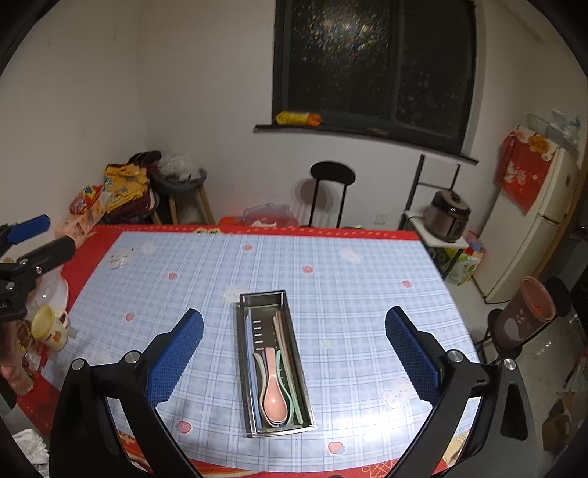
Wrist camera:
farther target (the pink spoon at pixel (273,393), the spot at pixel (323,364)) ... the spot at pixel (323,364)
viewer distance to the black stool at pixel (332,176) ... 116 centimetres
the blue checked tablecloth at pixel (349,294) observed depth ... 52 centimetres
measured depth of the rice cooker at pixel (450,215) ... 109 centimetres
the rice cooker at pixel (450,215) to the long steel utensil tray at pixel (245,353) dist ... 129 centimetres
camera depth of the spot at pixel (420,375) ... 7 centimetres
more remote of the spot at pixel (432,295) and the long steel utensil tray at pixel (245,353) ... the spot at pixel (432,295)
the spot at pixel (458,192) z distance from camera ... 138 centimetres
